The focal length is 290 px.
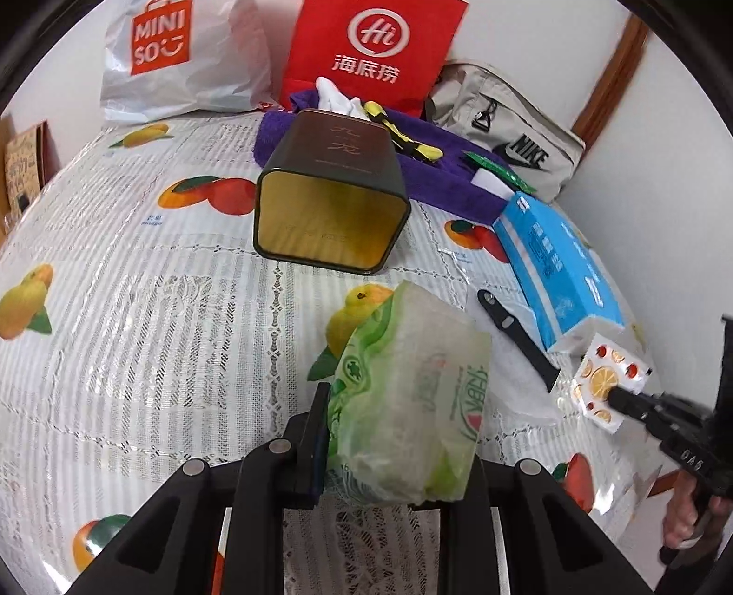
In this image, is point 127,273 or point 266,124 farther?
point 266,124

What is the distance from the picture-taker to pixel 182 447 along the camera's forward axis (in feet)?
0.290

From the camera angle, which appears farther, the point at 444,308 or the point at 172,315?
the point at 172,315

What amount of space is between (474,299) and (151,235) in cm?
23.5

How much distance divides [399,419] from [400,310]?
0.086 feet

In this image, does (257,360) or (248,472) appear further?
(257,360)

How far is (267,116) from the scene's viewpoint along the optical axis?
0.203 meters

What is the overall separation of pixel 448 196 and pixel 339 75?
10.35 inches

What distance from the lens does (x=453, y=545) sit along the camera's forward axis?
0.134 ft

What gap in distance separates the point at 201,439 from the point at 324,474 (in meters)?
0.061

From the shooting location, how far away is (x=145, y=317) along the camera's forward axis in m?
0.116

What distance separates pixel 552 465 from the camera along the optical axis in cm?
13.5

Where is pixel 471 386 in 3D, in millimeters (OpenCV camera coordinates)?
(25, 21, 63)

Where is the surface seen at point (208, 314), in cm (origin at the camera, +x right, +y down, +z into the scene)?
(-8.1, 0.7, 13.1)

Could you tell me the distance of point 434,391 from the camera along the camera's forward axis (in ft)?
0.199

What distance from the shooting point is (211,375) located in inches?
4.42

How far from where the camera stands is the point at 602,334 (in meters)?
0.183
